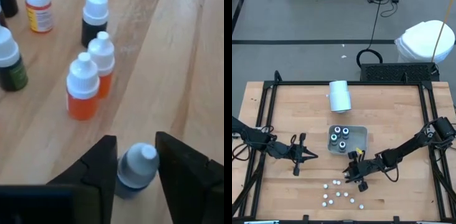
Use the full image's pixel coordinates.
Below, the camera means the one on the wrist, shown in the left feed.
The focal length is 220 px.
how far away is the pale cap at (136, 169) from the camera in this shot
Around 0.093 m.

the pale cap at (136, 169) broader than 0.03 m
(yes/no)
No

